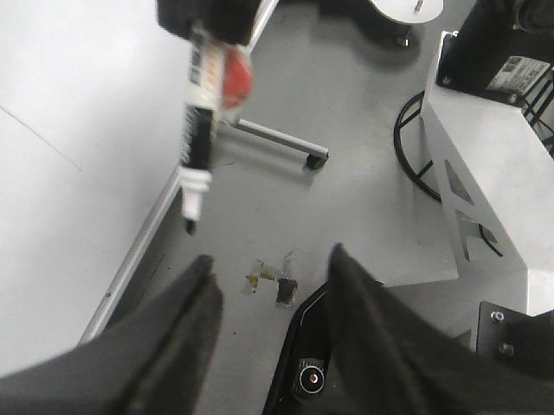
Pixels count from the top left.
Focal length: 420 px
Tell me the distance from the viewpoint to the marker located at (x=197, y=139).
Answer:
19.9 centimeters
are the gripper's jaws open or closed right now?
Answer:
the gripper looks open, with a gap between its two dark fingers.
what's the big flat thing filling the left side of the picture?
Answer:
a white tabletop
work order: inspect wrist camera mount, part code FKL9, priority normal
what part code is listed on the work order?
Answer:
the part code listed is FKL9.
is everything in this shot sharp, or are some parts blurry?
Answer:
some parts are blurry, especially the dark shapes along the bottom edge.
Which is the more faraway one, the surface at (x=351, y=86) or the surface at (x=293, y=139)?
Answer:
the surface at (x=351, y=86)
